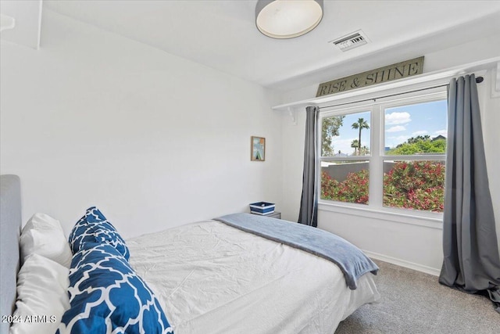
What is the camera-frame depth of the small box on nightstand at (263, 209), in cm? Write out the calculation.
Edge pixels: (248, 206), (274, 209)
Real size across the view ~ 36.7 cm
Apparent size = sqrt((274 - 248)**2 + (209 - 206)**2) = 26 px
Focal length ~ 230 px
Depth = focal length * real size / apparent size = 230 * 36.7 / 26 = 324.7 cm
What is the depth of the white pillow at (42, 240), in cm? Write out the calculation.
Edge pixels: (34, 214), (67, 267)
Real size across the view ~ 32.0 cm
Apparent size = sqrt((67 - 34)**2 + (267 - 214)**2) = 62 px
Depth = focal length * real size / apparent size = 230 * 32.0 / 62 = 118.7 cm
